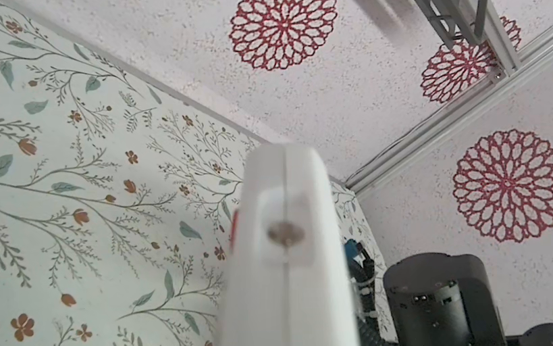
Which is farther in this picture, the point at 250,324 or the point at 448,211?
the point at 448,211

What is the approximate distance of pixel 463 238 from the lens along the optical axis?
90.3 centimetres

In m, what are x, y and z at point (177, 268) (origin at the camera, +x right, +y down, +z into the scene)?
(-0.101, 0.088, 0.472)

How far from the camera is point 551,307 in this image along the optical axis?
2.577ft

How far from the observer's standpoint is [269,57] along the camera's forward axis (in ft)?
2.336

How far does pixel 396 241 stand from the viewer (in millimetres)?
990

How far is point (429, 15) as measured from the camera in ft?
1.953

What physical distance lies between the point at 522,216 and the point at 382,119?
0.312 m

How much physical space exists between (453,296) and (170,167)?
1.173ft

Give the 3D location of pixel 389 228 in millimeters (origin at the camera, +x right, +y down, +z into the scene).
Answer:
(248, 111, 1010)

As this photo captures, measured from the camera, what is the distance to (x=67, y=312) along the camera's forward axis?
1.175ft

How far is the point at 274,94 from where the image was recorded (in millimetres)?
780

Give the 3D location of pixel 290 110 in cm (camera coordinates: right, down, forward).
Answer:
(2.3, -10.9, 82.1)

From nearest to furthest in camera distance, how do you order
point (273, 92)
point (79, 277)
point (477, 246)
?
point (79, 277)
point (273, 92)
point (477, 246)

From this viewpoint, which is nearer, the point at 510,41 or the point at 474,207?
the point at 510,41

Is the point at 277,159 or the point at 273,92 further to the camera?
the point at 273,92

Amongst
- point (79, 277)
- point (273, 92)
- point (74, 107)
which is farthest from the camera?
point (273, 92)

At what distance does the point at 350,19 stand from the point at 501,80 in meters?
0.396

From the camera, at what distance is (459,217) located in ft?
3.008

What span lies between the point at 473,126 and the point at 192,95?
59.2 centimetres

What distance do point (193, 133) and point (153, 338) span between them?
290 millimetres

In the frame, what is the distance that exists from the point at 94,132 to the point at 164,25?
201 mm

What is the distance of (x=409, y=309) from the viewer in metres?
0.303
